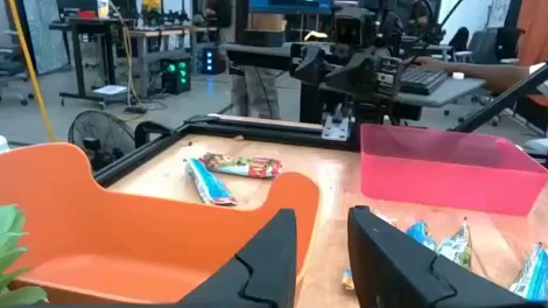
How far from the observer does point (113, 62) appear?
4.474m

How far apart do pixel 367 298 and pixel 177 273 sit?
324mm

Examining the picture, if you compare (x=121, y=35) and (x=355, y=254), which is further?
(x=121, y=35)

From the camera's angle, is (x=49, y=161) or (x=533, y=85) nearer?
(x=49, y=161)

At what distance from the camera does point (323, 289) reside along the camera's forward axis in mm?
382

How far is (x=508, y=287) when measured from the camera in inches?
15.39

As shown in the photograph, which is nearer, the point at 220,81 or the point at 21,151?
the point at 21,151

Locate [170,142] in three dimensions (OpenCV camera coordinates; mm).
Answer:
(-201, -22, 743)

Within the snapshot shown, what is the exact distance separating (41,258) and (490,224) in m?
0.540

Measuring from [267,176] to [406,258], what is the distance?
0.557m

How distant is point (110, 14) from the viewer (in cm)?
408.2

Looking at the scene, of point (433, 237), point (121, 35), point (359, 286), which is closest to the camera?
point (359, 286)

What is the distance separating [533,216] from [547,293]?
0.192 m

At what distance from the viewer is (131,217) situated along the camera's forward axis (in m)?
0.381

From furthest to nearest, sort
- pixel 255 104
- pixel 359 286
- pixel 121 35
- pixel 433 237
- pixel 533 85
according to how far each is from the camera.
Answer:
pixel 121 35
pixel 255 104
pixel 533 85
pixel 433 237
pixel 359 286

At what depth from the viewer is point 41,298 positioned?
0.179m

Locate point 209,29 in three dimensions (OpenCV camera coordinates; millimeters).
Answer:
(-921, -1773, 5407)

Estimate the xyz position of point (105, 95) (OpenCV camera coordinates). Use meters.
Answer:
(-1.808, -0.633, 4.092)

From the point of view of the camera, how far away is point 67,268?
0.372 metres

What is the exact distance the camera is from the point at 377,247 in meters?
0.079

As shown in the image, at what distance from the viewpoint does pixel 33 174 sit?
1.106 feet

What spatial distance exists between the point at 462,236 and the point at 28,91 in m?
5.068

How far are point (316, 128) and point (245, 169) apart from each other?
10.47 inches
